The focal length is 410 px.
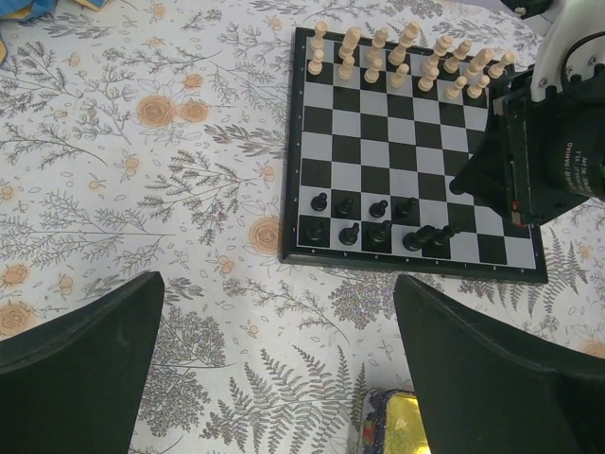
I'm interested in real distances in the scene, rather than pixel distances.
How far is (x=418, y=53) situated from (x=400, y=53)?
37 mm

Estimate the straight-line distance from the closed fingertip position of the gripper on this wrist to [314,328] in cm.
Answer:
24.9

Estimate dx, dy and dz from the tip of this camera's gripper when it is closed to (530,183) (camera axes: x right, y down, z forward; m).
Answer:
(0.152, -0.048, 0.111)

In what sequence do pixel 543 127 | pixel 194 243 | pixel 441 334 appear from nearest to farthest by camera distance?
pixel 441 334 < pixel 543 127 < pixel 194 243

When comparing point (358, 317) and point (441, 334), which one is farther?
point (358, 317)

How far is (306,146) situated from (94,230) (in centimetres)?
22.6

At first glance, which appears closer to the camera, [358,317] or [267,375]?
[267,375]

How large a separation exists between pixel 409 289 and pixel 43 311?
1.121ft

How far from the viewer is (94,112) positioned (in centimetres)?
41.5

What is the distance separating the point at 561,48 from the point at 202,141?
31.8 cm

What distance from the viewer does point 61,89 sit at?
0.416m

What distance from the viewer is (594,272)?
0.464 metres

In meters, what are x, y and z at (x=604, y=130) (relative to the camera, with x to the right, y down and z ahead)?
(0.161, -0.051, 0.222)

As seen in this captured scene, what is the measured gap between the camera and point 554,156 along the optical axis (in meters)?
0.248

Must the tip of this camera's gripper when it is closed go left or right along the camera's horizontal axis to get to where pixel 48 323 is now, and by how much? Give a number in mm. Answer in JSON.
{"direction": "left", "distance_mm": 52}

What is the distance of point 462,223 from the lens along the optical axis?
17.05 inches

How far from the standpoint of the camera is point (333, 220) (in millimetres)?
407

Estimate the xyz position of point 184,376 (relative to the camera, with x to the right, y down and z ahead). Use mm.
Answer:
(-103, 131, 350)

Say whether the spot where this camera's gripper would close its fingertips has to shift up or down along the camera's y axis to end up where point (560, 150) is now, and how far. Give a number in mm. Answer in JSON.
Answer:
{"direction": "up", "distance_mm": 65}

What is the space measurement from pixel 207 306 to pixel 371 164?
0.224 metres

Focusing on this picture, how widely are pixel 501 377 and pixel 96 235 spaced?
0.378 m

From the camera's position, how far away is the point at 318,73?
0.460m

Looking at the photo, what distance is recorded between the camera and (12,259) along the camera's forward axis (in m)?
0.354

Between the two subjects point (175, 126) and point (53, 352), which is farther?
point (175, 126)

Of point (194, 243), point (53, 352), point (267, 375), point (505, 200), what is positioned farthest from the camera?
point (194, 243)

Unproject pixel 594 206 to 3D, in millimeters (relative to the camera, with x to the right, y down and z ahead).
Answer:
(348, -24, 495)

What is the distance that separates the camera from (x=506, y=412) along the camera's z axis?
77 millimetres
